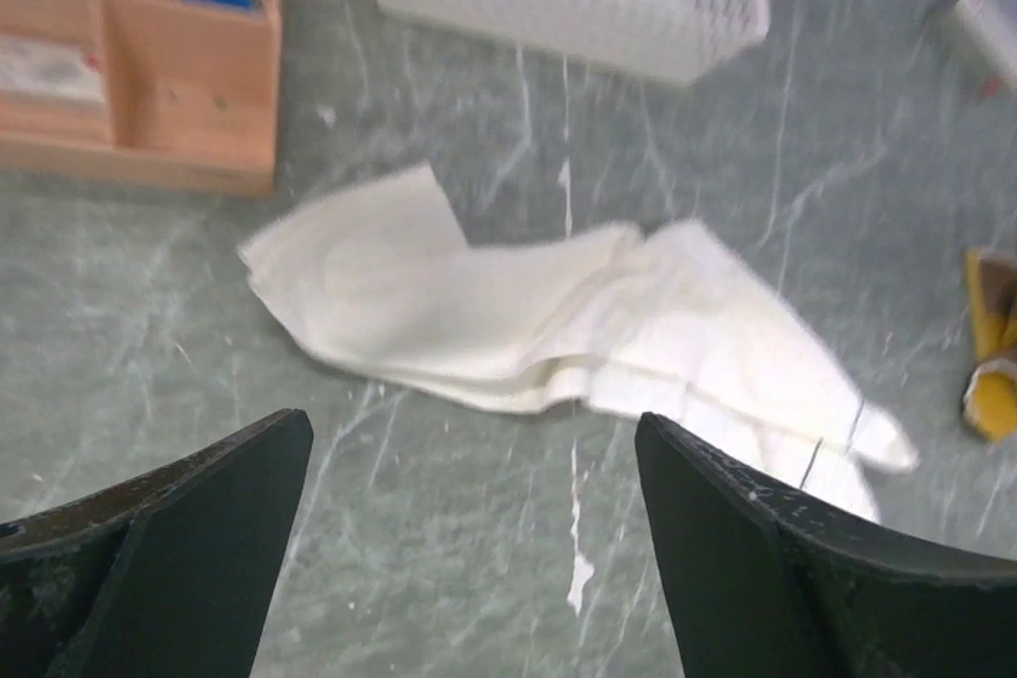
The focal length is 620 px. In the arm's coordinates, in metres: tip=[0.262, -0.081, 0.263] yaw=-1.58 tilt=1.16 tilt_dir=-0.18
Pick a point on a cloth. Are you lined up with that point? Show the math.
Cloth: pixel (617, 321)
Going straight down, the gripper lands at: (344, 466)
Offset right in the image ≈ 0.185 m
Offset up in the image ≈ 0.108 m
Image right, in the arm's axes = (cos(yaw), sin(yaw)) = (cos(-1.58), sin(-1.58)) = (-0.009, -1.000)
Image up, in the arm's axes = (-sin(yaw), cos(yaw)) = (1.000, -0.009)
Move = offset right × image right + offset up × image up = 0.185 × (-0.009, -1.000) + 0.108 × (1.000, -0.009) = (0.106, -0.186) m
Goal = tip + move = (0.262, -0.081) + (0.106, -0.186) = (0.368, -0.267) m
Length of the move = √(0.106² + (-0.186)²) = 0.214 m
Lined up (within 0.02 m)? 0.214 ≥ 0.02, so no
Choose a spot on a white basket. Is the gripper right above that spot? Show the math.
White basket: pixel (664, 39)
Going straight down, the gripper lands at: (344, 466)
Offset right in the image ≈ 0.206 m
Offset up in the image ≈ 0.317 m
Image right, in the arm's axes = (cos(yaw), sin(yaw)) = (cos(-1.58), sin(-1.58)) = (-0.009, -1.000)
Image up, in the arm's axes = (-sin(yaw), cos(yaw)) = (1.000, -0.009)
Move = offset right × image right + offset up × image up = 0.206 × (-0.009, -1.000) + 0.317 × (1.000, -0.009) = (0.315, -0.209) m
Goal = tip + move = (0.262, -0.081) + (0.315, -0.209) = (0.577, -0.290) m
Length of the move = √(0.315² + (-0.209)²) = 0.378 m
Lined up (within 0.02 m)? 0.378 ≥ 0.02, so no
